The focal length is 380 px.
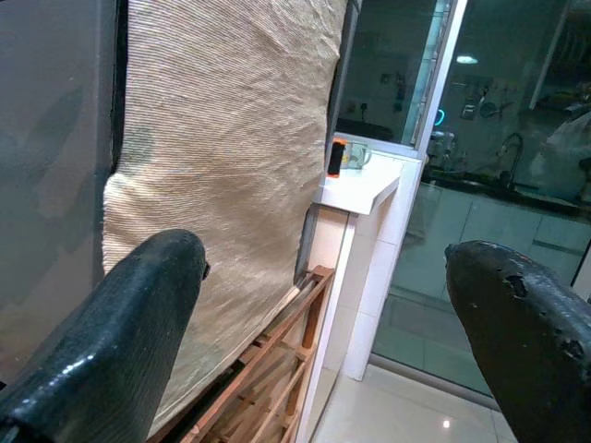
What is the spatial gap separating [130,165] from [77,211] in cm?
5.1

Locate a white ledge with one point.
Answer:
(370, 185)

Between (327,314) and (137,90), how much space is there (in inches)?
24.72

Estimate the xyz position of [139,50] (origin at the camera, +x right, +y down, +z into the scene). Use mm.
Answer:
(-87, -93, 205)

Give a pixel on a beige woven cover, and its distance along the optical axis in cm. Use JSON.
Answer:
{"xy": [222, 167], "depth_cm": 27.6}

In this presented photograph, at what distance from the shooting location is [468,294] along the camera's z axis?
0.088 meters

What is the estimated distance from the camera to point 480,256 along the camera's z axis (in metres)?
0.084

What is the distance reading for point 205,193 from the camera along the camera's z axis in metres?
0.267

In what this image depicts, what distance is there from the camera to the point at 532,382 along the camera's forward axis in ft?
0.222

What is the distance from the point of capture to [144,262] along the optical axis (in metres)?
0.073

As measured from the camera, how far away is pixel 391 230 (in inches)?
42.94

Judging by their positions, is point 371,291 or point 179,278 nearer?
point 179,278

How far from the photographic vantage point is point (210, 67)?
0.786 feet

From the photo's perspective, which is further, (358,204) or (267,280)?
(358,204)

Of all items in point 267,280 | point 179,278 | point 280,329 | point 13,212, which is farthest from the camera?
point 280,329

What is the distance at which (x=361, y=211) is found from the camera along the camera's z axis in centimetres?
68.3

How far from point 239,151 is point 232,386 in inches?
9.79

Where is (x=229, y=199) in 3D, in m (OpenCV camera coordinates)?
(-0.054, -0.014, 0.299)

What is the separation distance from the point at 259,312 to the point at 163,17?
0.310 meters
